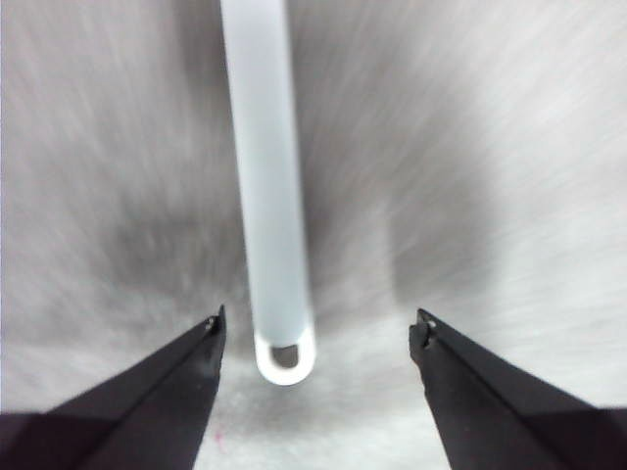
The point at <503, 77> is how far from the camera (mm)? roughly 166 millimeters
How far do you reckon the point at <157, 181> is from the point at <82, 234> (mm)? roughly 31 millimeters
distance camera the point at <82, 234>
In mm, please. roughly 153 millimeters
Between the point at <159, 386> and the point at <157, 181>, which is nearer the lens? the point at <159, 386>
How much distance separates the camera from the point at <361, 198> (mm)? roughly 161 millimeters
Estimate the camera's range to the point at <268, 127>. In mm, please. roughly 140 millimeters
